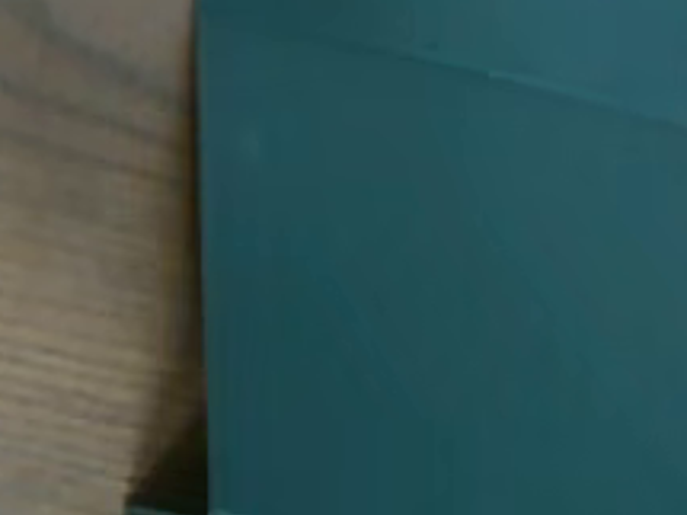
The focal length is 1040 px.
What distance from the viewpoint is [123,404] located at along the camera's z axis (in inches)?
12.47

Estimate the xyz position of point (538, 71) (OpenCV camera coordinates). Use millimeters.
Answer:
(65, -64, 399)

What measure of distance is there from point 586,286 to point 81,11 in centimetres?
18.0

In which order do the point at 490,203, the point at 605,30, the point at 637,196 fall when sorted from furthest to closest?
1. the point at 605,30
2. the point at 637,196
3. the point at 490,203

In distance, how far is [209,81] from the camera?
0.326 metres

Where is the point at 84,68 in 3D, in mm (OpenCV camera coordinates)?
(-82, -60, 328)

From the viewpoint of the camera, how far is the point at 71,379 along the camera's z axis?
12.24 inches

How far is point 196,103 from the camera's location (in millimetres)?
343

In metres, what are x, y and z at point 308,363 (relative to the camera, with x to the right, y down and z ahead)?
(-0.010, 0.028, 0.279)

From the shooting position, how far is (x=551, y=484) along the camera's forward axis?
0.961 feet

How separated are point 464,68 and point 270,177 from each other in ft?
0.340

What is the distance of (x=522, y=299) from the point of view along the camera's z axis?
0.330 meters

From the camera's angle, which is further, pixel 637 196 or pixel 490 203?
pixel 637 196

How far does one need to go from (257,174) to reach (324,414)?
0.078 meters

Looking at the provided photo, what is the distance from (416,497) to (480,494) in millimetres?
20

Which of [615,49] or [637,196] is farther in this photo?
[615,49]

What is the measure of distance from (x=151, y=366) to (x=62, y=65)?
0.324ft

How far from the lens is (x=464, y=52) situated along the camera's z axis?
387 mm

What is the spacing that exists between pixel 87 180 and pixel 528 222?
0.140 meters

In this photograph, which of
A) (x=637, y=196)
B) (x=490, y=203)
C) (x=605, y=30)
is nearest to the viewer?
(x=490, y=203)

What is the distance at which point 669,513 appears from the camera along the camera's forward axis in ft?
1.005

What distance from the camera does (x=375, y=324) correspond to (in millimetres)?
297
